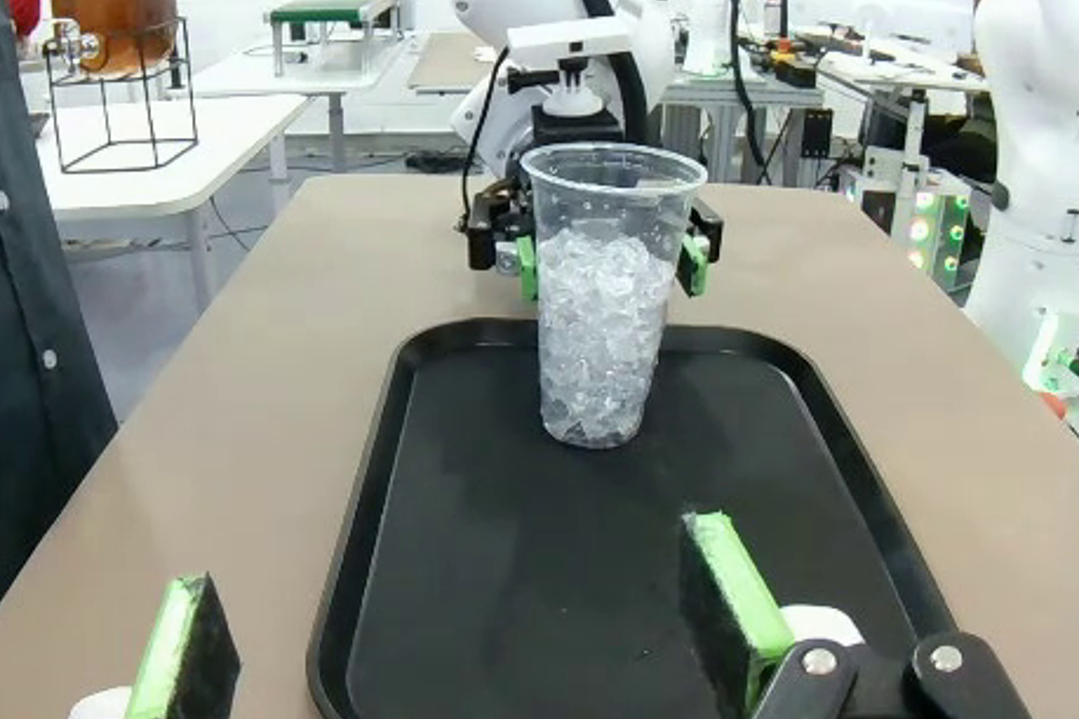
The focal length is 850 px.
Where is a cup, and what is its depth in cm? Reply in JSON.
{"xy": [610, 200], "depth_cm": 37.6}
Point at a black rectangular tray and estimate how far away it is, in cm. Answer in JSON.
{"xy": [504, 642], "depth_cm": 32.6}
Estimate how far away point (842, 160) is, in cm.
243.2
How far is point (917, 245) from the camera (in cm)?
244.6
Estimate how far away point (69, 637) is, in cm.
32.7
